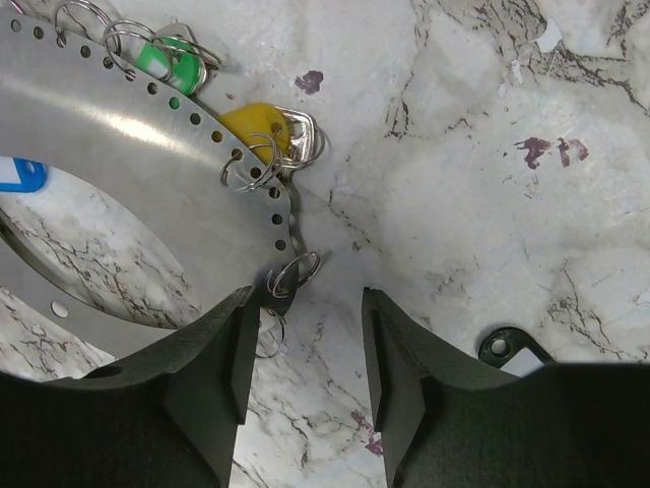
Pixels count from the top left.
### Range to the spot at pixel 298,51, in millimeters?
135 millimeters.

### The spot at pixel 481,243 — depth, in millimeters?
142 millimeters.

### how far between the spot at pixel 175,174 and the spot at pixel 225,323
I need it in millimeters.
71 millimeters.

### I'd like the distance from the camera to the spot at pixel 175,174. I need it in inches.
5.9 inches.

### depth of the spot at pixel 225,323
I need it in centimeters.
10.6 centimeters.

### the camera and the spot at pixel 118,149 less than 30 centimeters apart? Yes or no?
Yes.

